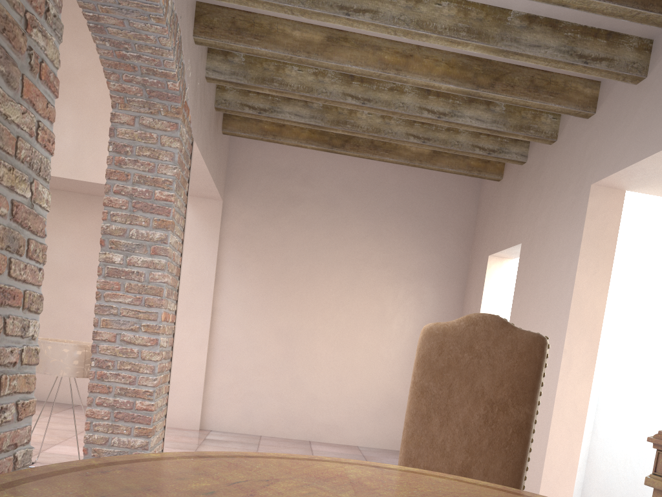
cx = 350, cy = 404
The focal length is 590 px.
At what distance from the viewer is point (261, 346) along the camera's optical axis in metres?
5.89

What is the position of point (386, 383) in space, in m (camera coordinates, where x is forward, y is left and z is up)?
(6.09, -0.37, 0.23)

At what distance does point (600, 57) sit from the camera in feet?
10.4

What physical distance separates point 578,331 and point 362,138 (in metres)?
2.67

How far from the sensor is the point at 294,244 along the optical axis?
19.1ft

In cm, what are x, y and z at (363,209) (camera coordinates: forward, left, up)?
(585, -13, 195)

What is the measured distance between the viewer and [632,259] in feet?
27.1

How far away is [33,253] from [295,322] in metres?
4.28

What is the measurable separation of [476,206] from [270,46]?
3053 millimetres

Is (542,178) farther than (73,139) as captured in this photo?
No

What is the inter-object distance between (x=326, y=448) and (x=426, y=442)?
363 centimetres

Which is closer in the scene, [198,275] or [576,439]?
[576,439]

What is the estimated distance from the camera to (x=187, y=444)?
5.10 metres

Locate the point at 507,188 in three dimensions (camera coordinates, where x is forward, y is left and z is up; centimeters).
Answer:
(518, -138, 191)

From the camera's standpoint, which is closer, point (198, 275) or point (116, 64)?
point (116, 64)

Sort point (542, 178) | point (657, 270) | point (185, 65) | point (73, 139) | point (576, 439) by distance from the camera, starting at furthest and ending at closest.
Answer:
point (657, 270) > point (73, 139) > point (542, 178) > point (576, 439) > point (185, 65)

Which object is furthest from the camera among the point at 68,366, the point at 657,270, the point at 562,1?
the point at 657,270

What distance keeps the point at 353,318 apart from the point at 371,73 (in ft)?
8.66

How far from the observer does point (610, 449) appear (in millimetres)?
8265

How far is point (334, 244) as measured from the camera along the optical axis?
19.2 feet

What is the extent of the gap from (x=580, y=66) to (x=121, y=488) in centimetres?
335

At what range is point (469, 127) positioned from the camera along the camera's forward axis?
4.23 metres

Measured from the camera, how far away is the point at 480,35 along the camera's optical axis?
3083mm
